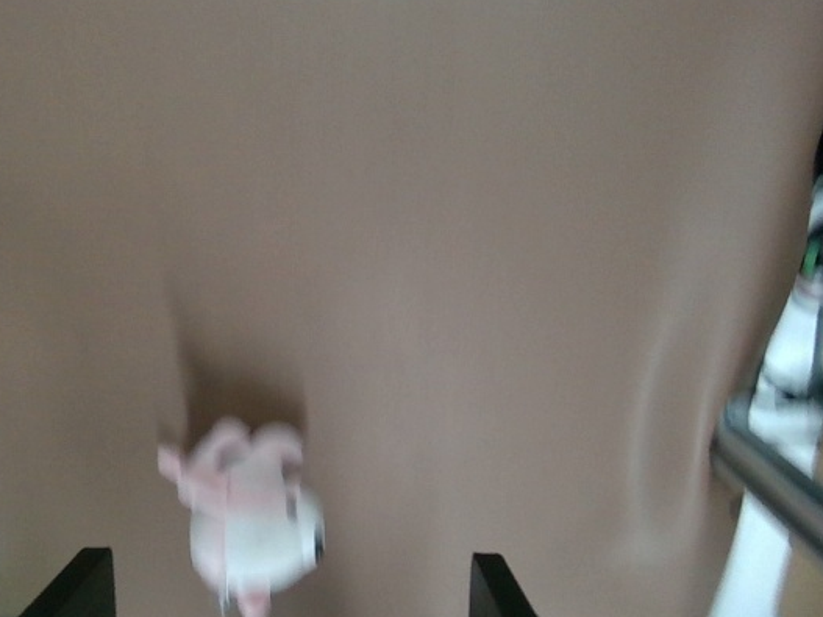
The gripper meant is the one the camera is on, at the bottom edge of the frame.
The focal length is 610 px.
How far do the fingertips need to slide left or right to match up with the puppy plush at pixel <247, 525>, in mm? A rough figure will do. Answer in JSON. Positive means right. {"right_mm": -57}
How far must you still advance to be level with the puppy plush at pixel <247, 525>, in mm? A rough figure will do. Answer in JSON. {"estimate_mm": 314}
